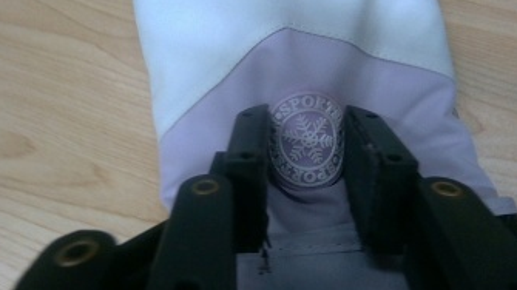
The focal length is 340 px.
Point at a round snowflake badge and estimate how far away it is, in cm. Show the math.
Location: (306, 147)
Edges: (306, 93), (306, 187)
Size in pixels = 187 − 93 = 94 px
Physical size ≈ 2.9 cm
Distance = focal length × physical size / size in pixels = 340 × 2.9 / 94 = 10.5 cm
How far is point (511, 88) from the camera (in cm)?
12.5
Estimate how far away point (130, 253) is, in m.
0.06
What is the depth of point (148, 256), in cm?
6.6
